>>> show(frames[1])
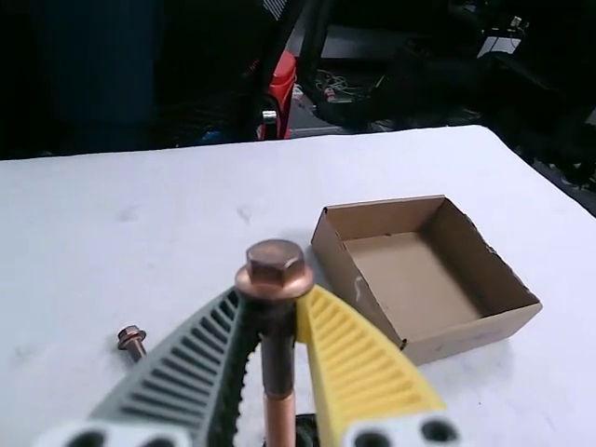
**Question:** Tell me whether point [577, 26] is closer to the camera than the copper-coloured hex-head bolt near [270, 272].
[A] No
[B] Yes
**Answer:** A

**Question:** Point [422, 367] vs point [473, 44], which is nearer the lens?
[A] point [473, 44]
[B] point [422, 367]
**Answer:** B

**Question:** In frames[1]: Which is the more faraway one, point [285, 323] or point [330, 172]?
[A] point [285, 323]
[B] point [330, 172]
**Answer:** B

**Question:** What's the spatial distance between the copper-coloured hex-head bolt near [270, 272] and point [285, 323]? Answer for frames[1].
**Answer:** 1.6 cm

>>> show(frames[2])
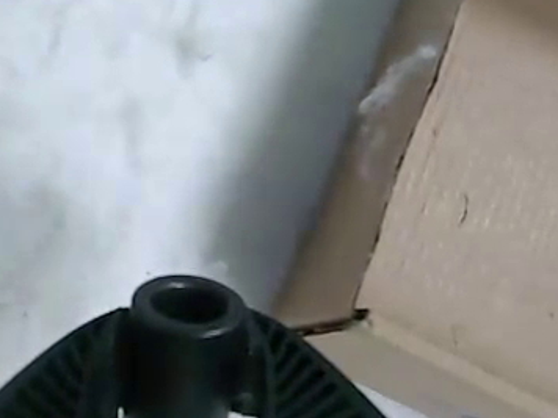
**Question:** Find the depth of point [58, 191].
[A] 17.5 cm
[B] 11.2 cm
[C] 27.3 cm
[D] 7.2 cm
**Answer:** A

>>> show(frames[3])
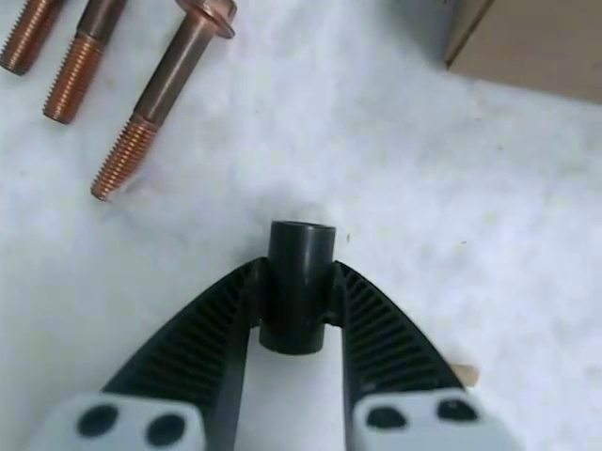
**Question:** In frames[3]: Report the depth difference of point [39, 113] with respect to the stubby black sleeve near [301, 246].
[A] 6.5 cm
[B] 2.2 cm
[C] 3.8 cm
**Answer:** B

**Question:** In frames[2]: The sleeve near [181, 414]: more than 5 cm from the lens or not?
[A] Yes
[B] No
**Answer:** A

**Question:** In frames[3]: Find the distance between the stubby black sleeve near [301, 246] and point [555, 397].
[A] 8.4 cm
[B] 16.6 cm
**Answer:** A

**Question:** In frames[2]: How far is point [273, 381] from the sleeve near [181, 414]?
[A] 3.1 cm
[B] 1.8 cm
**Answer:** B

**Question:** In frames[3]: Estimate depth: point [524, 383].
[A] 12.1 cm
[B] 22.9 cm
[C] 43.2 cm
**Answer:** A

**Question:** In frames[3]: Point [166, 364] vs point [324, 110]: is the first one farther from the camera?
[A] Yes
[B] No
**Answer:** B

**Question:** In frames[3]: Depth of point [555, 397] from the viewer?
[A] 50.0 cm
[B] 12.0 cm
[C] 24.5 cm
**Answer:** B

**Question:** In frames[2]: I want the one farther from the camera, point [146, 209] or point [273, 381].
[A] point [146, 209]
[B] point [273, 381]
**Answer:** A

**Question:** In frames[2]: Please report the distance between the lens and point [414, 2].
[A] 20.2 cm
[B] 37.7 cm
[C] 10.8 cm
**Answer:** A

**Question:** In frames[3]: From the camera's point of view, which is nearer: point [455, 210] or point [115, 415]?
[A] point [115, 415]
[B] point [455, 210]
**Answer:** A

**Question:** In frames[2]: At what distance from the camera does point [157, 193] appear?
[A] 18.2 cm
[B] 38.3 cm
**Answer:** A

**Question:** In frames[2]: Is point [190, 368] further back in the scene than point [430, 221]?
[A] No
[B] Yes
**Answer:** A

